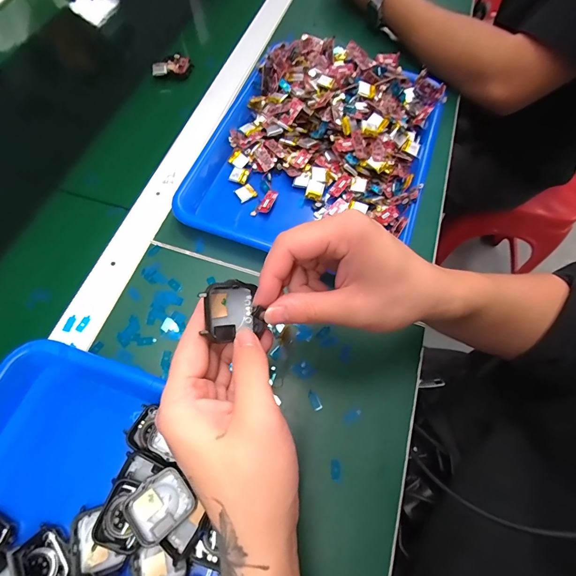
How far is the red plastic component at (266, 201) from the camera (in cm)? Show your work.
Endpoints: (275, 191), (260, 213)
Actual size ~ 3.0 cm
Size in the image = sqrt((275 - 260)**2 + (213 - 191)**2) = 27 px
Focal length ~ 340 px
Distance from the camera = focal length * actual size / size in the image = 340 * 3.0 / 27 = 37.8 cm
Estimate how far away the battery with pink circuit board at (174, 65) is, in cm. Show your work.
Endpoints: (152, 64), (192, 66)
Actual size ~ 5.8 cm
Size in the image = sqrt((192 - 152)**2 + (66 - 64)**2) = 40 px
Distance from the camera = focal length * actual size / size in the image = 340 * 5.8 / 40 = 49.3 cm
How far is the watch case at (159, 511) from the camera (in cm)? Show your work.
Endpoints: (133, 534), (188, 487)
Actual size ~ 5.3 cm
Size in the image = sqrt((188 - 133)**2 + (534 - 487)**2) = 72 px
Distance from the camera = focal length * actual size / size in the image = 340 * 5.3 / 72 = 25.0 cm
